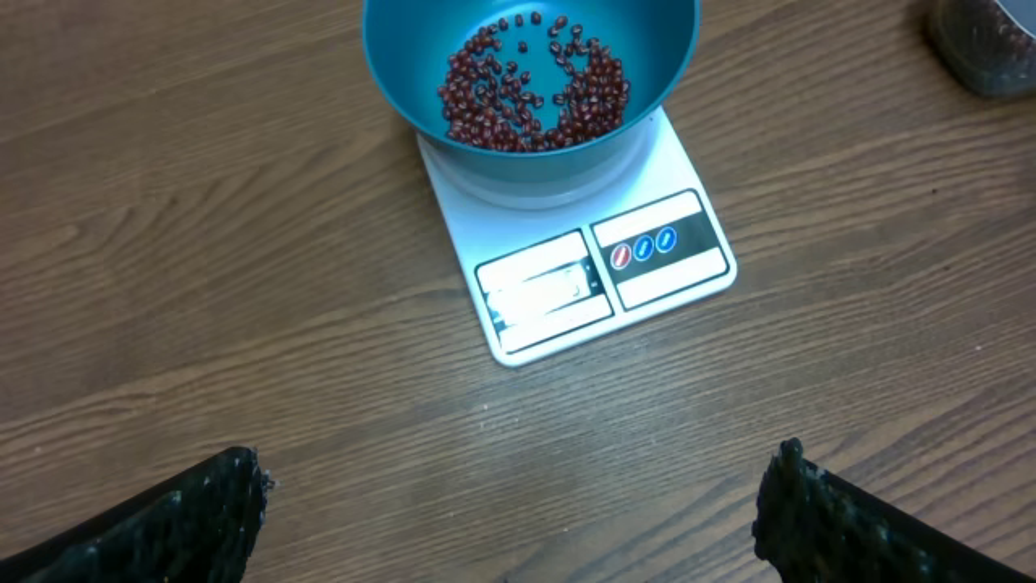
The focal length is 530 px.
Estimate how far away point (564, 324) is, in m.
0.30
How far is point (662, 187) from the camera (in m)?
0.32
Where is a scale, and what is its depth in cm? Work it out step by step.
Pixel: (588, 256)
Endpoints: (457, 255), (693, 169)
Apparent span = sqrt((693 - 457)**2 + (255 - 169)**2) = 251 px
Real span ~ 15.1 cm
Distance from the camera = focal length * real span / apparent span = 530 * 15.1 / 251 = 31.9 cm
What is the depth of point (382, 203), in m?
0.35
